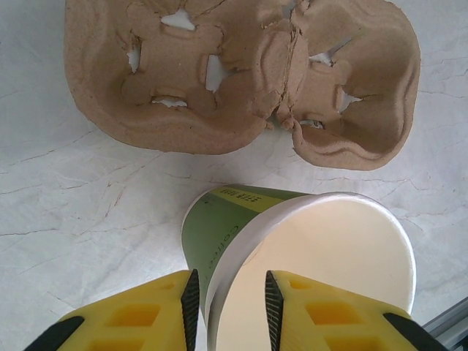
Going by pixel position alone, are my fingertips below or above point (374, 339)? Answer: above
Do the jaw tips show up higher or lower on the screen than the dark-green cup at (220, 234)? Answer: lower
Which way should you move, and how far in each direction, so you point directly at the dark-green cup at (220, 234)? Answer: left by 0.2 inches, then up by 0.1 inches
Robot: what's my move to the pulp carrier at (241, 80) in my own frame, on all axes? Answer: right by 0.3 inches, then up by 1.9 inches, then forward by 4.2 inches
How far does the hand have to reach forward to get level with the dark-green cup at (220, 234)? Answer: roughly 1.0 inches
